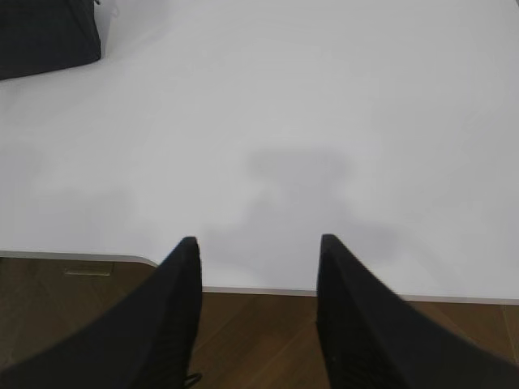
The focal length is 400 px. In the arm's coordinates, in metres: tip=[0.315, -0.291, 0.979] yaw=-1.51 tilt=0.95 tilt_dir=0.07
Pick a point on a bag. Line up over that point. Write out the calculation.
Bag: at (47, 36)
Spot straight below the gripper: (255, 353)
Error right in the image: about -0.226 m
Error up in the image: about 0.322 m
Image right, in the arm's axes = (cos(yaw), sin(yaw)) = (cos(-1.51), sin(-1.51)) = (0.061, -0.998)
Image up, in the arm's axes = (-sin(yaw), cos(yaw)) = (0.998, 0.061)
Move = error right * image right + error up * image up = -0.226 * (0.061, -0.998) + 0.322 * (0.998, 0.061) = (0.308, 0.245) m
Goal = tip + move = (0.315, -0.291) + (0.308, 0.245) = (0.623, -0.046) m
Length of the move = sqrt(0.308^2 + 0.245^2) = 0.394 m
Lined up before moving (within 0.02 m)? 0.394 >= 0.02, so no
